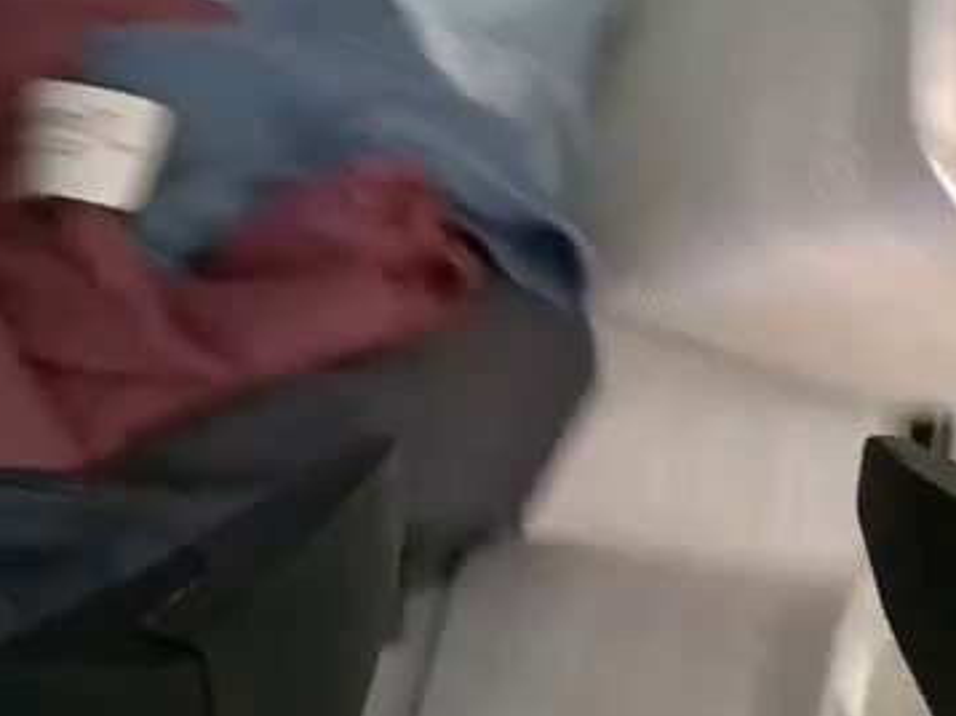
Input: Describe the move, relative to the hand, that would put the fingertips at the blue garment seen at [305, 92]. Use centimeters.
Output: 9 cm left, then 3 cm up, then 19 cm forward.
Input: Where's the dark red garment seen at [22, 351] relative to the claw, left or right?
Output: Left.
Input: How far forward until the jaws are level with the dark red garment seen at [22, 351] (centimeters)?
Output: 11 cm.
